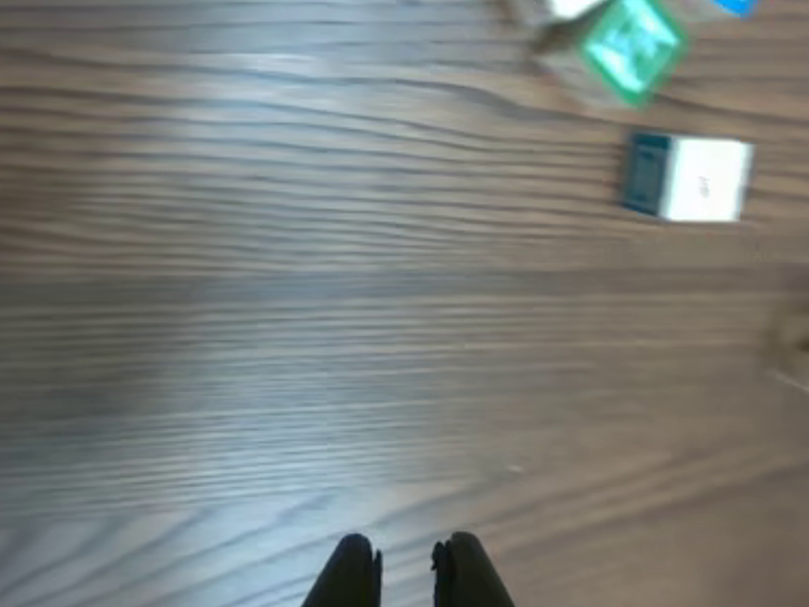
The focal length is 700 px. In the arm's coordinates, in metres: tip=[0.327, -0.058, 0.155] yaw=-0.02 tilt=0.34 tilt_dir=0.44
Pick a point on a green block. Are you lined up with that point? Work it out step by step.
Green block: pixel (633, 46)
Spot straight below the gripper: (254, 282)
Offset right in the picture ≈ 0.122 m
Offset up in the picture ≈ 0.079 m
Picture right, in the arm's axes = (cos(yaw), sin(yaw)) = (cos(-0.02), sin(-0.02)) = (1.000, -0.020)
Picture up, in the arm's axes = (-sin(yaw), cos(yaw)) = (0.020, 1.000)
Move = offset right · picture right + offset up · picture up = 0.122 · (1.000, -0.020) + 0.079 · (0.020, 1.000) = (0.124, 0.077) m
New position = tip + move = (0.327, -0.058) + (0.124, 0.077) = (0.451, 0.019) m
Distance to move = √(0.124² + 0.077²) = 0.146 m
Lined up (within 0.02 m)? 0.146 ≥ 0.02, so no
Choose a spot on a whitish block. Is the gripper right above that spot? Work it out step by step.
Whitish block: pixel (689, 171)
Spot straight below the gripper: (254, 282)
Offset right in the picture ≈ 0.151 m
Offset up in the picture ≈ 0.039 m
Picture right, in the arm's axes = (cos(yaw), sin(yaw)) = (cos(-0.02), sin(-0.02)) = (1.000, -0.020)
Picture up, in the arm's axes = (-sin(yaw), cos(yaw)) = (0.020, 1.000)
Move = offset right · picture right + offset up · picture up = 0.151 · (1.000, -0.020) + 0.039 · (0.020, 1.000) = (0.152, 0.036) m
New position = tip + move = (0.327, -0.058) + (0.152, 0.036) = (0.479, -0.022) m
Distance to move = √(0.152² + 0.036²) = 0.156 m
Lined up (within 0.02 m)? 0.156 ≥ 0.02, so no
